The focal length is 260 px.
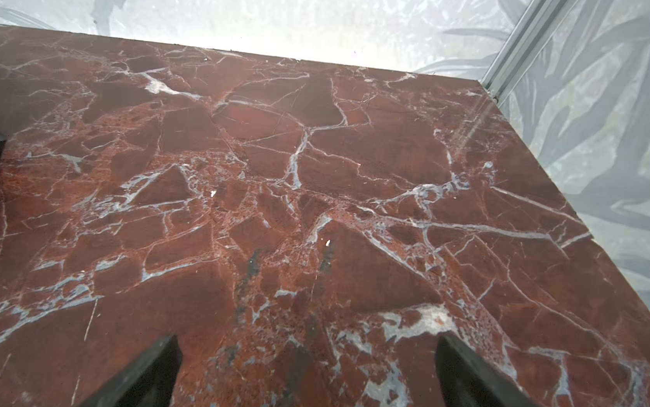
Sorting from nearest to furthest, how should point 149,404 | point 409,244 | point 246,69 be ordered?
point 149,404
point 409,244
point 246,69

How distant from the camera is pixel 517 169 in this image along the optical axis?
0.986 feet

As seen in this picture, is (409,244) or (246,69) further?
(246,69)

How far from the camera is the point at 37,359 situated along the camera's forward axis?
131 millimetres

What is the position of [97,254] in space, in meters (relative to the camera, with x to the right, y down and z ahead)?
(-0.156, 0.033, 0.167)

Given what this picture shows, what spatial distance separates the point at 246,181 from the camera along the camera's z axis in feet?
0.742

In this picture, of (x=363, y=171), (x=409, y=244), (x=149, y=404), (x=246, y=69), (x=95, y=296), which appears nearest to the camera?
(x=149, y=404)

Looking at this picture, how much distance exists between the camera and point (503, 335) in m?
0.190

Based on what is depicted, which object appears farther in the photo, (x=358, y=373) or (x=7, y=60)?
(x=7, y=60)

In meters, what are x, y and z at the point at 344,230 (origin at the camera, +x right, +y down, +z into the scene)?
(0.015, 0.020, 0.215)

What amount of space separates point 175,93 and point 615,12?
0.495 m

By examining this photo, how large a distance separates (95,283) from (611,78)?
518 millimetres

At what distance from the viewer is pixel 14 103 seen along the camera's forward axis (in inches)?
9.10

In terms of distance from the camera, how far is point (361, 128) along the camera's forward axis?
0.982 ft

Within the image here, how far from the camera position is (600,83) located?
32.4cm

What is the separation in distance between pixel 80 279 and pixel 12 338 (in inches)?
1.51

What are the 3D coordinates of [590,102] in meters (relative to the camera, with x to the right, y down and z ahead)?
(0.308, -0.111, 0.331)

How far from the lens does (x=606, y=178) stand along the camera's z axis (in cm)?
31.3

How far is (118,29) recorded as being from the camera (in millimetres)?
354

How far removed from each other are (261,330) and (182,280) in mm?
61

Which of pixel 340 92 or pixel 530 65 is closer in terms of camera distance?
pixel 340 92

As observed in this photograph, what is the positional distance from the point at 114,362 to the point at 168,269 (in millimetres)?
54

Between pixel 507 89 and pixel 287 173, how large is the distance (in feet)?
1.311
